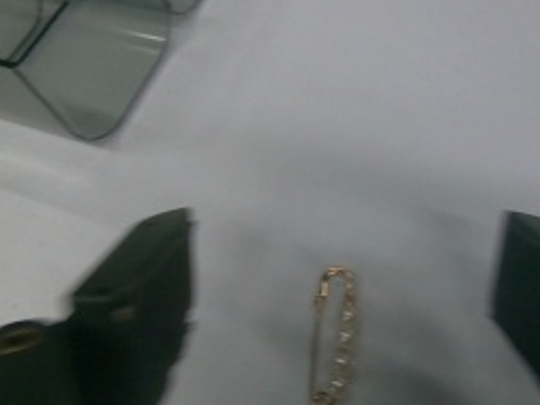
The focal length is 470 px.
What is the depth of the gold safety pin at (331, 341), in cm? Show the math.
Actual size ≈ 1.2 cm
Endpoints: (311, 340), (356, 343)
Size in the image = √((356 − 311)² + (343 − 340)²) = 45 px
Distance = focal length × actual size ÷ size in the image = 470 × 1.2 ÷ 45 = 12.5 cm
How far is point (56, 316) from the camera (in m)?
0.135
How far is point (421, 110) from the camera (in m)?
0.153
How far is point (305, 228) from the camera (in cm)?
13.9
